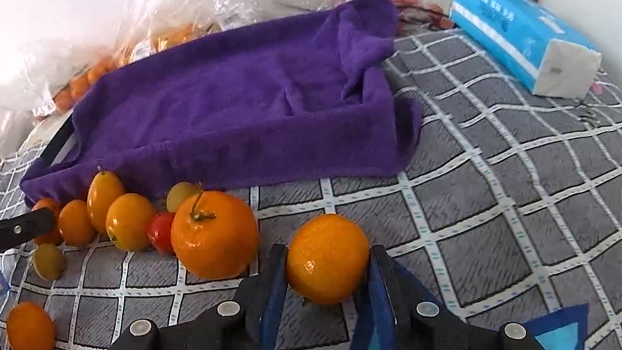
Which way, left or right, should the tissue box located at <555, 60> be dragged across the image to reach the smoother round orange mandarin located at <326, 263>?
Left.
State which way the grey checked cloth located at <526, 205> must move sideways for it to be horizontally centred in the photo.
Left.
Given the grey checked cloth located at <526, 205>, is the purple towel located at <286, 99> left or right of it in the image?
Left.
Based on the image, is the smoother round orange mandarin more than 16 millimetres across? Write 1 for yes and 0 for no.
1
Camera-relative depth: does the purple towel located at <286, 99> move closer or farther to get to the grey checked cloth located at <526, 205>?
Closer.
